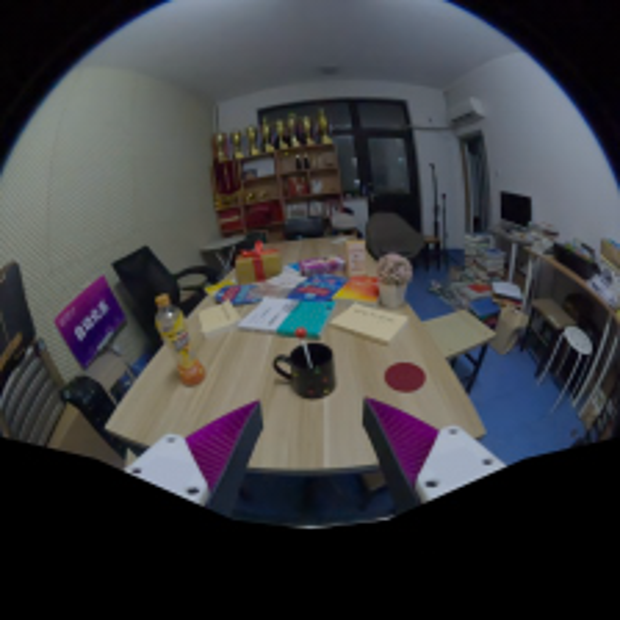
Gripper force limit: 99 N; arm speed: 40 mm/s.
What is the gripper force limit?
99 N
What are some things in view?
Table, mug, bottle, books, gift box, chairs, trophies
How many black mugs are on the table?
One
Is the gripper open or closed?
Open
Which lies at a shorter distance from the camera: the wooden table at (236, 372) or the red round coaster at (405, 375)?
red round coaster
